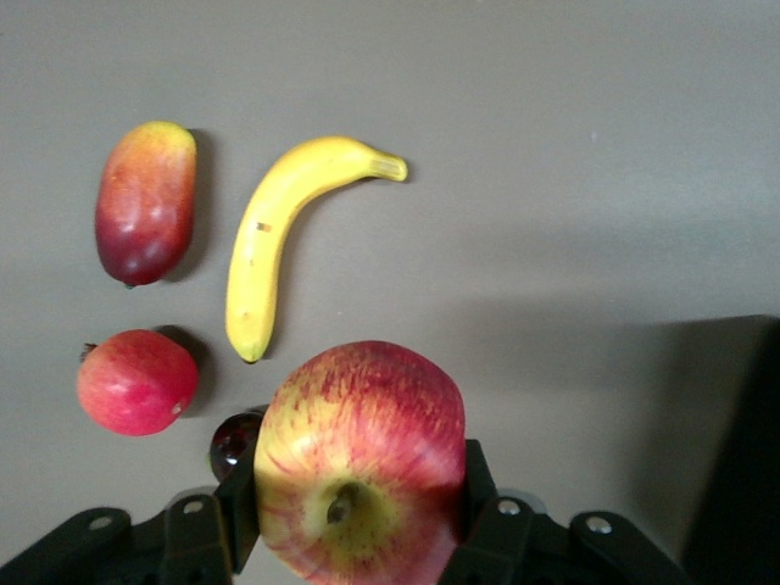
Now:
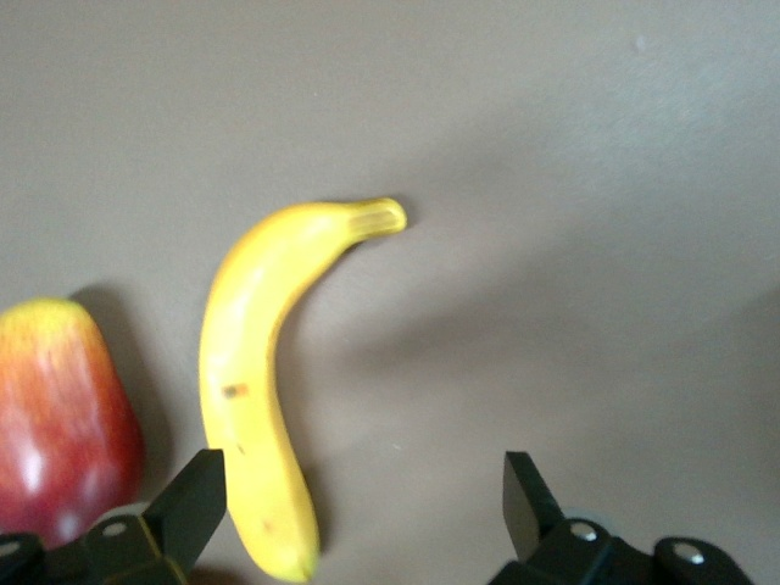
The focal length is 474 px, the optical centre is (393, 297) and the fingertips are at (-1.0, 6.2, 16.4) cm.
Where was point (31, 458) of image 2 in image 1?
[134, 211]
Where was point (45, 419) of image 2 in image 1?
[151, 193]
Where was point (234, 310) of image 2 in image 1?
[283, 181]
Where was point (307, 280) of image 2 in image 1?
[332, 184]
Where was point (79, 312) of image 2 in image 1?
[192, 141]
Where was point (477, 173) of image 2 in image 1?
[461, 168]
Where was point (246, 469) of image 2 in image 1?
[249, 277]
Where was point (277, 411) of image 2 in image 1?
[280, 252]
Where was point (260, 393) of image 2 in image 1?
[277, 235]
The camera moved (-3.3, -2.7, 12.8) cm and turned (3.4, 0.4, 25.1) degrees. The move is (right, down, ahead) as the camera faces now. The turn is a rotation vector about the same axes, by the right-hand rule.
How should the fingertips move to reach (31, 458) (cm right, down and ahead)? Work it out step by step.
In image 1: (134, 211)
Lens distortion: small
Without the rotation = (134, 211) rotated by (-3.4, -0.4, -25.1) degrees = (124, 357)
Disparity in y = 357 - 458 = -101 px
Pixels from centre = 357 - 297 = 60 px
Depth = (focal length · move down - pixels from centre · move ahead) / disparity = (474 · (-2.7) - 60 · 12.8) / (-101) = (-1279.8 - 768) / (-101) = -2047.8 / (-101) = 20.3 cm
Right of the camera ≈ -15.7 cm
Down from the camera ≈ 7.0 cm
Offset = (right, down, depth) - fingertips = (-15.7, 7.0, 20.3) - (-1.0, 6.2, 16.4) = (-14.7, 0.8, 3.9) cm
Would the fingertips close on that exact spot? no
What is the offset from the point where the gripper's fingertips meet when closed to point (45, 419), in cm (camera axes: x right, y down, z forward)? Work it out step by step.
In image 1: (151, 193)
Lens distortion: small
Without the rotation = (151, 193) rotated by (-3.4, -0.4, -25.1) degrees = (133, 333)
Disparity in x = 133 - 45 = 88 px
Pixels from centre = 133 - 393 = -260 px
Depth = (focal length · move right - pixels from centre · move ahead) / disparity = (474 · (-3.3) - (-260) · 12.8) / 88 = (-1564.2 - (-3328)) / 88 = 1763.8 / 88 = 20.0 cm
Right of the camera ≈ -14.9 cm
Down from the camera ≈ 5.2 cm
Offset = (right, down, depth) - fingertips = (-14.9, 5.2, 20.0) - (-1.0, 6.2, 16.4) = (-13.9, -1.0, 3.6) cm
Would the fingertips close on that exact spot? no
